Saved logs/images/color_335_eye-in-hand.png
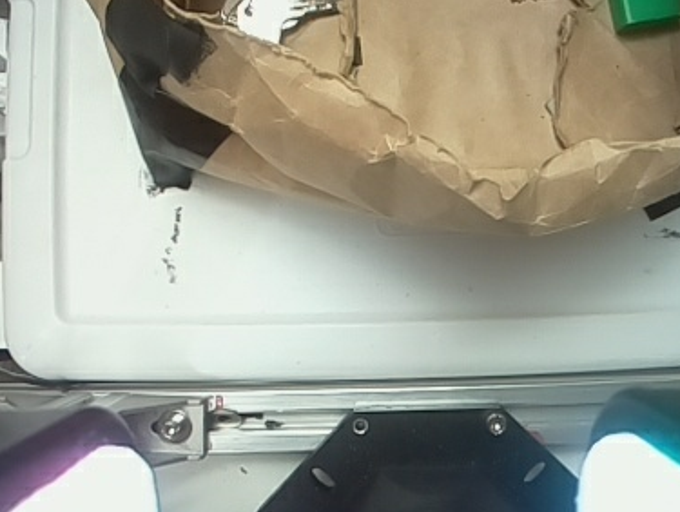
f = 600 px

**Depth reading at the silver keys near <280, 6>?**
28.2 centimetres

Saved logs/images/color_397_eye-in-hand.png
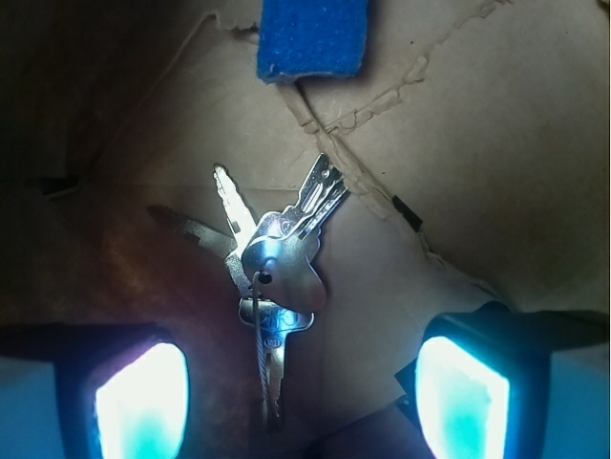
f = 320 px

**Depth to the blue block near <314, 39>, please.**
8.4 centimetres

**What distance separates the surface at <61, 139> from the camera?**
10.9 centimetres

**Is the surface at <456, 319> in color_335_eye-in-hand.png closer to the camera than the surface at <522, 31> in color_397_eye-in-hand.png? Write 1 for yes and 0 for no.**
0

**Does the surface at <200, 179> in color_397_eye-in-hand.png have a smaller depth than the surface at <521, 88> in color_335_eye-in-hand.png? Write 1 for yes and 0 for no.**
1

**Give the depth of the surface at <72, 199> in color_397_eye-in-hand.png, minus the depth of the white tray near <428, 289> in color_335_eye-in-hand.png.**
-15.6 centimetres

